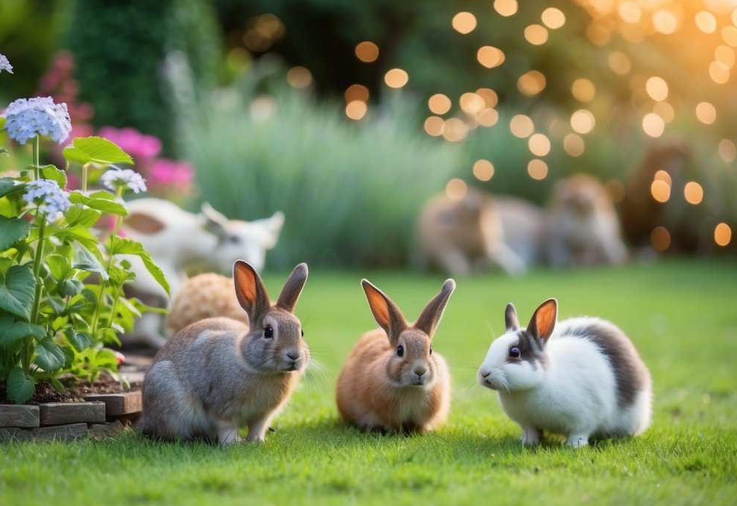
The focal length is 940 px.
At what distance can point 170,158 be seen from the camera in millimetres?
13664

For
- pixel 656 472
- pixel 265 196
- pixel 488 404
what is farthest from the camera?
pixel 265 196

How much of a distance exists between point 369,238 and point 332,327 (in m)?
5.44

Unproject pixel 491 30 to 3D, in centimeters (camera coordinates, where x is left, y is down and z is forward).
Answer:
(-354, -637, 2715)

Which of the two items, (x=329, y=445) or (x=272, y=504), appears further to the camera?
(x=329, y=445)

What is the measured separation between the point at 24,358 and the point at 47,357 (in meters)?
0.17

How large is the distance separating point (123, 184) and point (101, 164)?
22 cm

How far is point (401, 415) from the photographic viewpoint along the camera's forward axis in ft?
13.9

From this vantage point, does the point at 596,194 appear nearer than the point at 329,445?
No

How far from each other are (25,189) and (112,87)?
33.1 feet

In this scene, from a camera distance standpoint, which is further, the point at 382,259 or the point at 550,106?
the point at 550,106

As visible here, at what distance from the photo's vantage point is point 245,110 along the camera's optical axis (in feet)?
45.1

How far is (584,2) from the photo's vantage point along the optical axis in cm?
2935

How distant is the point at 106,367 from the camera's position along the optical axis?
4369 millimetres

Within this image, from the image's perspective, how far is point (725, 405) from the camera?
540 cm

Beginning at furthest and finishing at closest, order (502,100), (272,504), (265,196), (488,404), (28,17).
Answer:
(502,100) > (28,17) > (265,196) > (488,404) > (272,504)

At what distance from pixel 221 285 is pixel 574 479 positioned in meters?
2.35

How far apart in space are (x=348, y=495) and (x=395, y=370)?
0.99 metres

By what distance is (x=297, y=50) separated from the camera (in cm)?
2822

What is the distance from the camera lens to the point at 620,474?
3.55 m

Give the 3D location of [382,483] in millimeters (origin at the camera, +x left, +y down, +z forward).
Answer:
(-50, 799, 3284)

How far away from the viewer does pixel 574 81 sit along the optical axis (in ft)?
92.6

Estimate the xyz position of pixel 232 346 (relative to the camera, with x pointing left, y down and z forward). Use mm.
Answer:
(574, 395, 3965)
